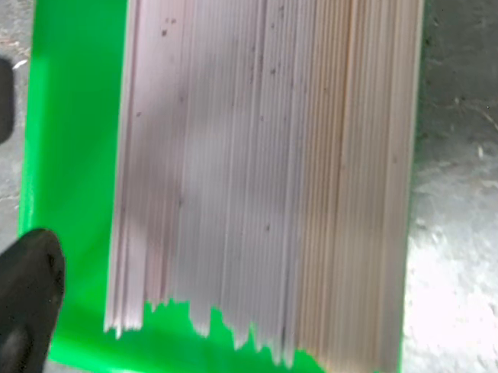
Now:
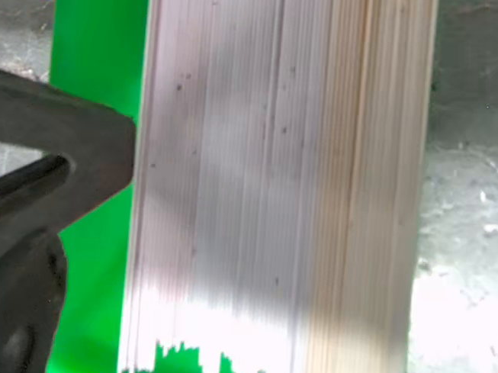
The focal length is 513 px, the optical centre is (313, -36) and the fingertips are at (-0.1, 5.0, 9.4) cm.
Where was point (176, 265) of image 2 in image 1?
[164, 217]
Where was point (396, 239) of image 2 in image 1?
[391, 177]
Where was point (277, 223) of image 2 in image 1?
[267, 168]
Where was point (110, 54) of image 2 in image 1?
[97, 16]
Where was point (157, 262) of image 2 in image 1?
[144, 213]
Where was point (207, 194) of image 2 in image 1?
[194, 141]
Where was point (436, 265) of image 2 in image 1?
[434, 224]
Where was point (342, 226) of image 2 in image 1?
[334, 167]
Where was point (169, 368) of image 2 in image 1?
[158, 324]
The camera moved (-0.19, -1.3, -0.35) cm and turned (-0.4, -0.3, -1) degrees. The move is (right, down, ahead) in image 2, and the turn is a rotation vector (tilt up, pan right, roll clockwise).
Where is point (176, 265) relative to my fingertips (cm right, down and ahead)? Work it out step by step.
Same point in image 1: (164, 217)
Lens distortion: small
With the camera's turn undone = (164, 217) rotated by (0.4, 0.3, 1) degrees = (163, 210)
Disparity in y = 210 − 265 = -55 px
Pixels from centre = 210 − (-36) = 246 px
Depth = (focal length × move down − pixels from centre × move ahead) / disparity = (513 × (-1.3) − 246 × (-0.35)) / (-55) = (-666.9 − (-86.1)) / (-55) = -580.8 / (-55) = 10.6 cm
Right of the camera ≈ -2.8 cm
Down from the camera ≈ 5.8 cm
From the fingertips = (right, down, depth) − fingertips = (-2.8, 5.8, 10.6) − (-0.1, 5.0, 9.4) = (-2.7, 0.8, 1.2) cm
Would closing now pinch that exact spot? maybe
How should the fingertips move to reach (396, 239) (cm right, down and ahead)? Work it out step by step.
Same point in image 1: (391, 177)
Lens distortion: small, but non-square pixels can throw off triangulation
Estimated depth ≈ 10.0 cm
Right of the camera ≈ 1.6 cm
Down from the camera ≈ 5.0 cm
From the fingertips = (right, down, depth) − fingertips = (1.6, 5.0, 10.0) − (-0.1, 5.0, 9.4) = (1.7, 0.0, 0.6) cm
Would closing now pinch that exact spot? yes
